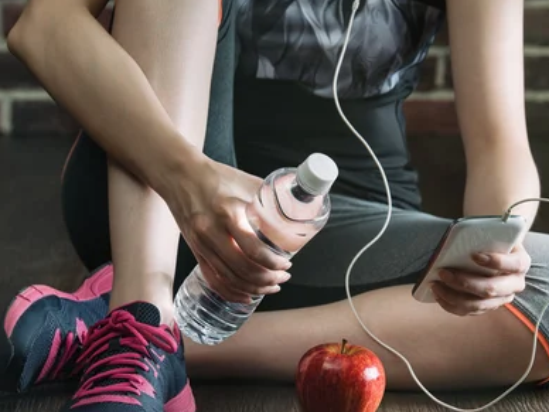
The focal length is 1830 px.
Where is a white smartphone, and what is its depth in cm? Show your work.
Pixel: (467, 247)
Endpoints: (412, 288), (521, 215)
Span in the image = sqrt((521 - 412)**2 + (288 - 215)**2) = 131 px
Real span ~ 11.2 cm
Depth = focal length * real span / span in the image = 1830 * 11.2 / 131 = 156.5 cm
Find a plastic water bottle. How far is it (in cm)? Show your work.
Pixel: (278, 231)
Endpoints: (188, 337), (330, 159)
Span in the image = sqrt((330 - 188)**2 + (337 - 159)**2) = 228 px
Real span ~ 19.1 cm
Depth = focal length * real span / span in the image = 1830 * 19.1 / 228 = 153.3 cm
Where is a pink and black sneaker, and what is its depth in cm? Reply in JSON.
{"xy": [123, 394], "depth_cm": 159.1}
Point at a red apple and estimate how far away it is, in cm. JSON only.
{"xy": [338, 388], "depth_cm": 162.0}
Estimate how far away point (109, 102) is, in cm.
163.7
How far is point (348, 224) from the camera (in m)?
1.853
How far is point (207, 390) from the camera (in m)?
1.787
